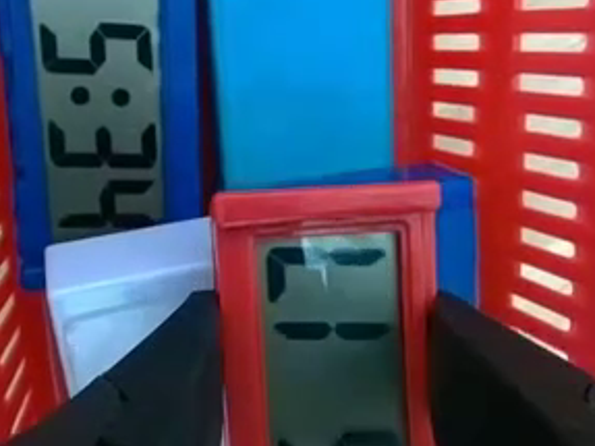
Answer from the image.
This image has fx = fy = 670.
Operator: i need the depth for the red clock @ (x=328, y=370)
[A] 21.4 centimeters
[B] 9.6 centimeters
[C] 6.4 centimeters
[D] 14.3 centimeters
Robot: [B]
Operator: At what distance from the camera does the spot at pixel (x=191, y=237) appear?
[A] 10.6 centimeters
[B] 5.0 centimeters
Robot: [A]
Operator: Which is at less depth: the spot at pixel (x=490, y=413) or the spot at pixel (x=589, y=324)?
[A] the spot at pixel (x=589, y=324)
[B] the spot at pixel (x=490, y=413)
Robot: [B]
